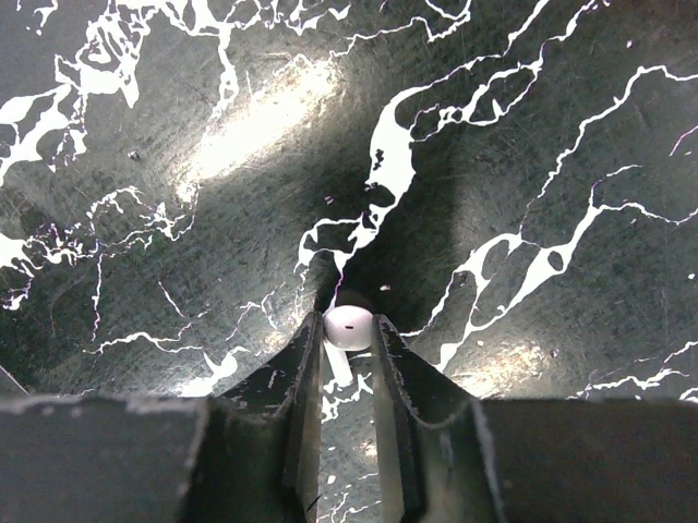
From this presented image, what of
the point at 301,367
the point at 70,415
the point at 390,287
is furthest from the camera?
the point at 390,287

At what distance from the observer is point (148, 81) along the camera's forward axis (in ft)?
0.444

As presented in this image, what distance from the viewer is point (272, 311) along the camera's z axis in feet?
0.506

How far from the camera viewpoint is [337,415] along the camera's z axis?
164 millimetres

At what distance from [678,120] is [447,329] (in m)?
0.095

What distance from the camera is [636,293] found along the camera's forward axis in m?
0.141

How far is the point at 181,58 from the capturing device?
0.132 metres

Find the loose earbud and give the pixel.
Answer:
(349,325)

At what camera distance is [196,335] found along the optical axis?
16.0 centimetres

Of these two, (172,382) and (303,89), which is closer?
(303,89)

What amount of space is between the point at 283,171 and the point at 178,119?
1.49 inches

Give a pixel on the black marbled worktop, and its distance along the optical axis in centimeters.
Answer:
[524, 163], 13.3 centimeters

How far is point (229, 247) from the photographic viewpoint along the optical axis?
0.488ft

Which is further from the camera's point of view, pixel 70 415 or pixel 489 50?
pixel 489 50

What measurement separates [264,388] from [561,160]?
11.0cm

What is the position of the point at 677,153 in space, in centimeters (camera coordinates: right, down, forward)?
(9.8, -3.4, 12.8)

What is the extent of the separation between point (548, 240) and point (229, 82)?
11.4 cm

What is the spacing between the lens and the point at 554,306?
14.5 cm

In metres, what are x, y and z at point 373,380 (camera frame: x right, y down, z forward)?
(0.007, 0.040, 0.150)
